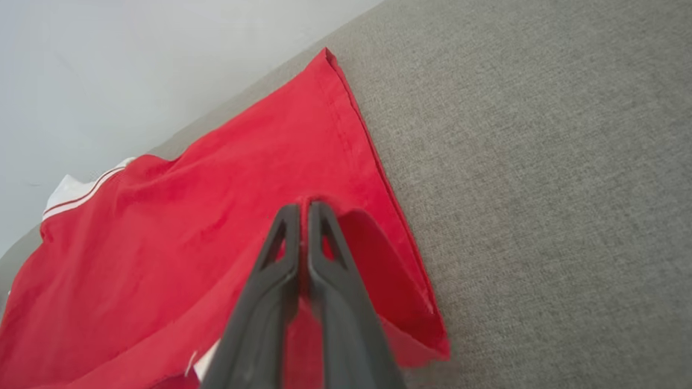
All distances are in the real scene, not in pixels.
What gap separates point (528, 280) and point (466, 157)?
6.5 centimetres

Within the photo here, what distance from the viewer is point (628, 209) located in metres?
0.143

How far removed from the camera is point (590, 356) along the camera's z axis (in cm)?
12.8

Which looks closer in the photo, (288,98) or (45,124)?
(288,98)

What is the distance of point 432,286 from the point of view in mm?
162

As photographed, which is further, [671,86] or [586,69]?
[586,69]

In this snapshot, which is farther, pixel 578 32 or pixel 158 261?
pixel 158 261

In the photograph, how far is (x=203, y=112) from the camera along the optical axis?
0.578 metres

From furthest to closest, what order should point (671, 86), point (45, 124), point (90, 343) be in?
point (45, 124), point (90, 343), point (671, 86)

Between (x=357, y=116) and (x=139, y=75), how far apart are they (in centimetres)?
44.6

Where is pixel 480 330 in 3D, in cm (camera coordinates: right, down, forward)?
(5.1, 5.2, 14.7)

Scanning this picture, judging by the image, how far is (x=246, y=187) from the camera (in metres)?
0.243

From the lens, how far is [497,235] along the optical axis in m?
0.161

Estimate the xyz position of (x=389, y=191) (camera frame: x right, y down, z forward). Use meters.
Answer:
(0.022, -0.002, 0.193)

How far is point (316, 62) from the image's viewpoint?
0.926ft

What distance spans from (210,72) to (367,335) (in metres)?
0.546

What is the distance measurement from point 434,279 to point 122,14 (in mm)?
517

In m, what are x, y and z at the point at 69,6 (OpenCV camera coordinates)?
(-0.360, -0.246, 0.427)

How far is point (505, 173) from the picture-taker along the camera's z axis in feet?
0.567

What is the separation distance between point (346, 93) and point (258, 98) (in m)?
0.109

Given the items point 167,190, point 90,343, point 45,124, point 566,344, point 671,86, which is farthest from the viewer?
point 45,124

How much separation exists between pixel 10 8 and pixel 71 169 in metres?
0.309

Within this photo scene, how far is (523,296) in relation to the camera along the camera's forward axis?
146 mm
